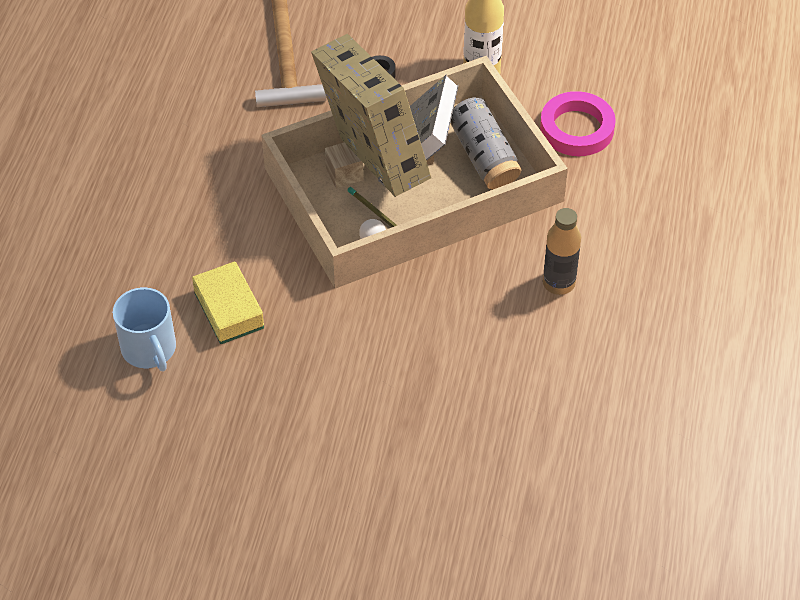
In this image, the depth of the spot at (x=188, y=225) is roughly 8.6 ft.
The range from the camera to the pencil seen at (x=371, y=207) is 8.6 ft.
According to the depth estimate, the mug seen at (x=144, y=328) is 8.2 ft from the camera.
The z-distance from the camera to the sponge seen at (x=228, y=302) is 8.2 ft.
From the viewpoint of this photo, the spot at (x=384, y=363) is 8.1 ft away.
